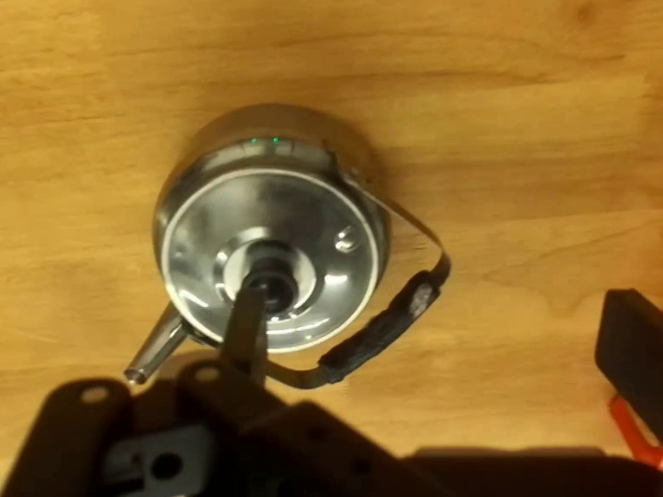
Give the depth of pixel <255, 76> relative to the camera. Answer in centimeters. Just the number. 30.9
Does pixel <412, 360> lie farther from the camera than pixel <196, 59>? yes
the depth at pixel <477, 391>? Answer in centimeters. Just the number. 41.6
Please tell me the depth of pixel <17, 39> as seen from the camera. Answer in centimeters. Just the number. 29.7
